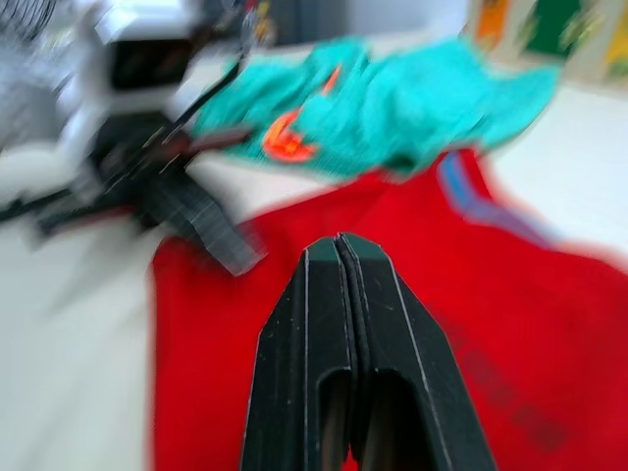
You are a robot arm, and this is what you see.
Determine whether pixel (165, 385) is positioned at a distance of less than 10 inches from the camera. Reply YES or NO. YES
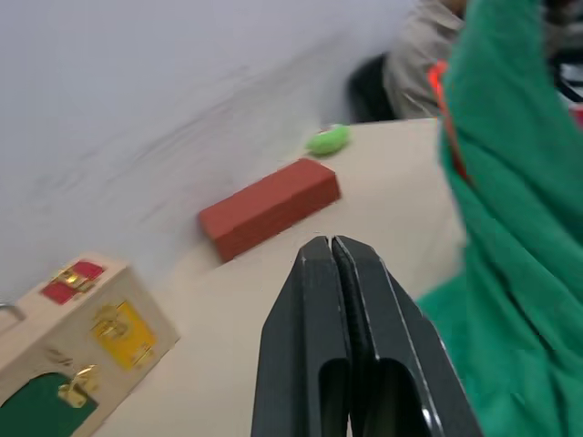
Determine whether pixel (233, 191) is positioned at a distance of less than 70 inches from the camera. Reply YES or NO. YES
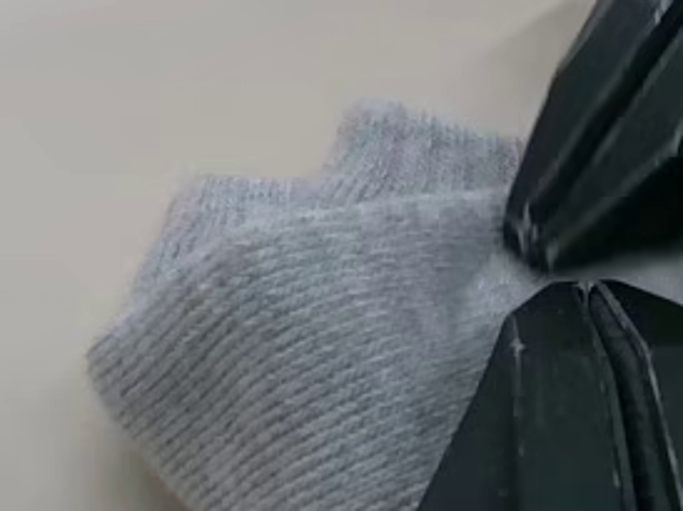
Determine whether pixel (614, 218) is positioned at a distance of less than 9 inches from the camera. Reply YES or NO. YES
